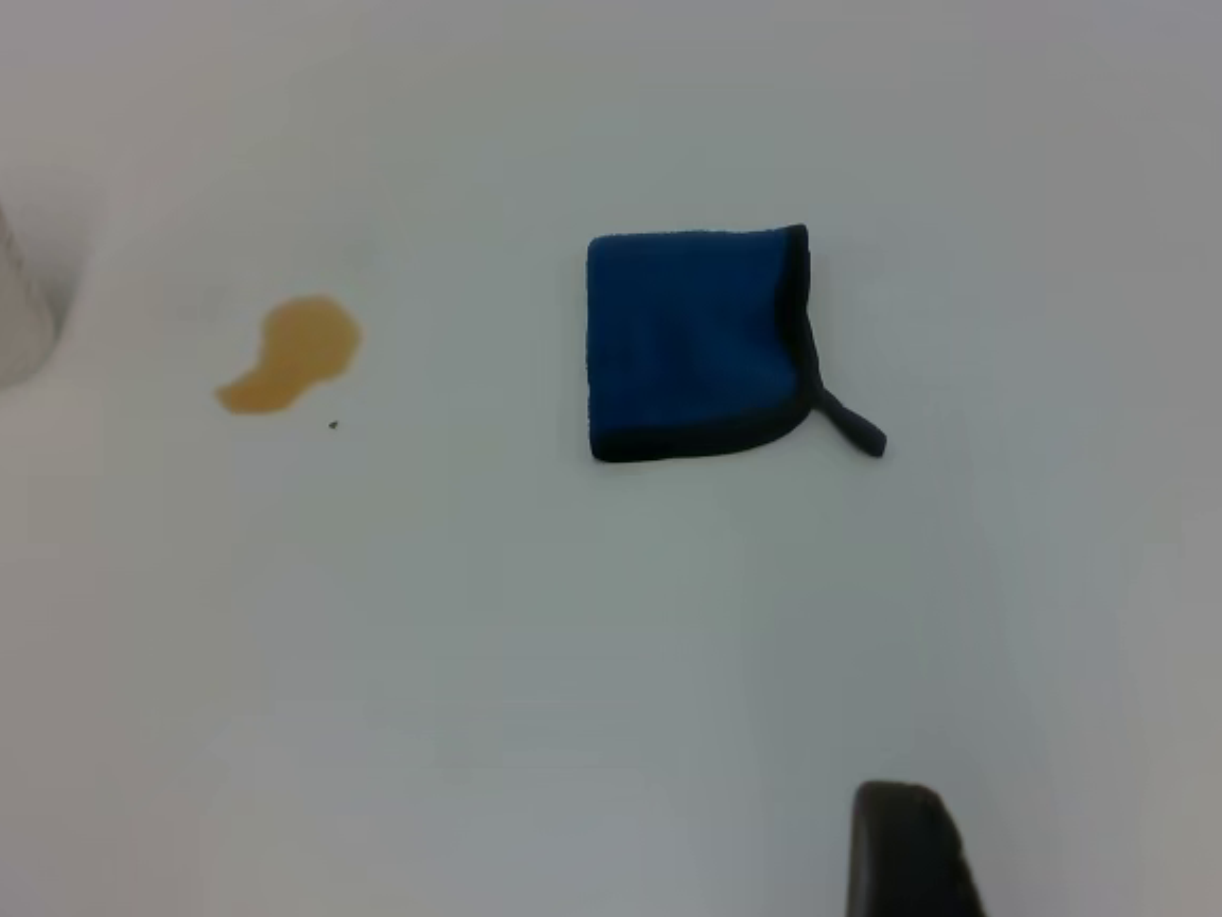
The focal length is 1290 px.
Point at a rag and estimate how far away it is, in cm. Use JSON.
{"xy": [692, 342], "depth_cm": 59.6}
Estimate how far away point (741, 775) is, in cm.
49.6
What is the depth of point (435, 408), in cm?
59.7
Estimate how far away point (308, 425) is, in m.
0.597
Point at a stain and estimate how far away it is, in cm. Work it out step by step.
Position in the image: (289, 357)
Endpoints: (216, 398), (351, 313)
Apparent size = √((351 - 216)² + (398 - 313)²) = 160 px
Physical size ≈ 7.6 cm
Distance = focal length × physical size / apparent size = 1290 × 7.6 / 160 = 61.3 cm
